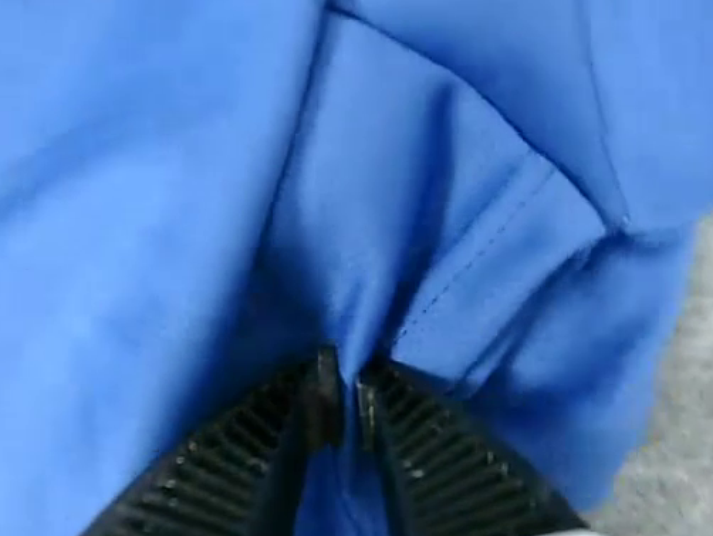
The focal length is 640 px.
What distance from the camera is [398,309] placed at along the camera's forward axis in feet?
0.428

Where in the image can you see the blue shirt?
(218, 142)

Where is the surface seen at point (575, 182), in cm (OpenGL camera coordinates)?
(4.4, 1.7, -13.0)

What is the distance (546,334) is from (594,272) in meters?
0.016

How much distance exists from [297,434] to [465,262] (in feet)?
0.155

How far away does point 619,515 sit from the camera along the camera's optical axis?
0.146 metres

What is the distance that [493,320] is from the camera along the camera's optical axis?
12.9 centimetres

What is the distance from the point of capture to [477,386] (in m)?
0.132

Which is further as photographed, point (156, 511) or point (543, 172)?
point (543, 172)

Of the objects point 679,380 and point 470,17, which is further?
point 679,380

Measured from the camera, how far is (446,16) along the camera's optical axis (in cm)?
12.4

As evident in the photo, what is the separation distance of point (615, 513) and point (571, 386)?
38 millimetres

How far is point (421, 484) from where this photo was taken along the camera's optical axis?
92 millimetres

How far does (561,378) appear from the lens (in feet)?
0.433

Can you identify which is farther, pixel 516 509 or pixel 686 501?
pixel 686 501

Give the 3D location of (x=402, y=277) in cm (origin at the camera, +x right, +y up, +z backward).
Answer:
(0.9, -0.2, -13.0)

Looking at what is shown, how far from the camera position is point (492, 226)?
0.129 m
